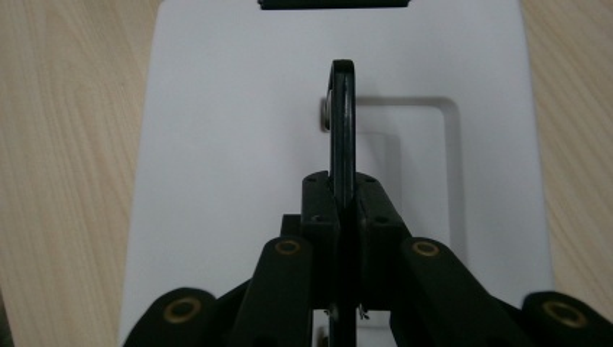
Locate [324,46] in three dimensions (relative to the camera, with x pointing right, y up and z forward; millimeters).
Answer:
(9, 58, 142)

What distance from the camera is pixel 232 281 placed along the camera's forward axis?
13.0 cm

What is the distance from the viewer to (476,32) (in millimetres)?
138

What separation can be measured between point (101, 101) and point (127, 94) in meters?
0.016

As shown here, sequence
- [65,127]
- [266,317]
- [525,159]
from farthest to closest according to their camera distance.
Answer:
1. [65,127]
2. [525,159]
3. [266,317]

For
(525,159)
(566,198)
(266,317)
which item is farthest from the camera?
(566,198)

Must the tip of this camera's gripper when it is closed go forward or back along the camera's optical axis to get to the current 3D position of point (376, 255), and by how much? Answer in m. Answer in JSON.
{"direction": "back", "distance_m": 0.036}

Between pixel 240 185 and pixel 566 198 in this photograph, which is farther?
pixel 566 198

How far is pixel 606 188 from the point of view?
157 mm

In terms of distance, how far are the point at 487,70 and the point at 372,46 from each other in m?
0.051

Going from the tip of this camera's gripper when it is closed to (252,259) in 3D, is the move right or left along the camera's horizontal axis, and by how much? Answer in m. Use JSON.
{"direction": "left", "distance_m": 0.031}

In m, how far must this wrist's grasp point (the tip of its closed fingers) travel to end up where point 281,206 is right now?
0.029

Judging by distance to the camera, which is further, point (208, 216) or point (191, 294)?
point (208, 216)

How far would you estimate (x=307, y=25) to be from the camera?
14.4 cm

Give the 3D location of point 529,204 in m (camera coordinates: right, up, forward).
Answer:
(0.092, -0.012, 0.128)

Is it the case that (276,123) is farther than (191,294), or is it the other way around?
(276,123)

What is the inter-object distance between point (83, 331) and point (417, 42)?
0.718 feet

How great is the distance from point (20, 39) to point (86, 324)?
0.560 feet

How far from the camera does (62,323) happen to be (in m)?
0.163

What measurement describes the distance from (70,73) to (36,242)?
0.321ft

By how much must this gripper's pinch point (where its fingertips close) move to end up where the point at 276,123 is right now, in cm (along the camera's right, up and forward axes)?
(-2.2, 3.1, 2.7)

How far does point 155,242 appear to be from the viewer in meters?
0.136

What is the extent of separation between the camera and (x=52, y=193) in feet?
0.568

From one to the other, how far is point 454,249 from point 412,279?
7.8 centimetres

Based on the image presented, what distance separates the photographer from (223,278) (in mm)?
132

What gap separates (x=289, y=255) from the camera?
0.231ft

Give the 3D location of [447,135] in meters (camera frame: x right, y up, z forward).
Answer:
(0.062, 0.017, 0.137)
